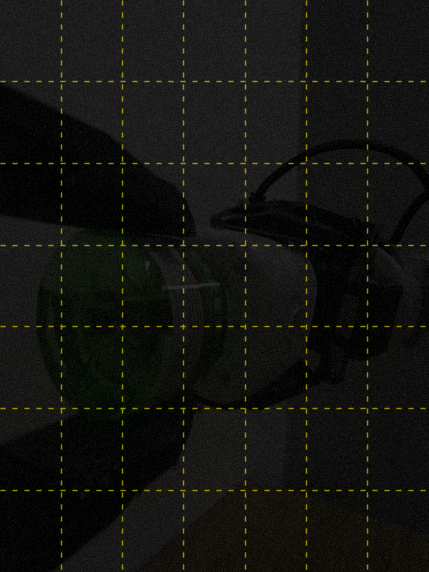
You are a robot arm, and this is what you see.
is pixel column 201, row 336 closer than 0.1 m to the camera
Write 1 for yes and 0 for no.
1
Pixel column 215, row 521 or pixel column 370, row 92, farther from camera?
Pixel column 370, row 92
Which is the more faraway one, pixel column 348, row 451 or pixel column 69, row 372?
Pixel column 348, row 451
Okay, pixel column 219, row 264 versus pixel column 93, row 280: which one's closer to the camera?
Pixel column 93, row 280
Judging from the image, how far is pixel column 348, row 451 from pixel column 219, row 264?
0.500 m
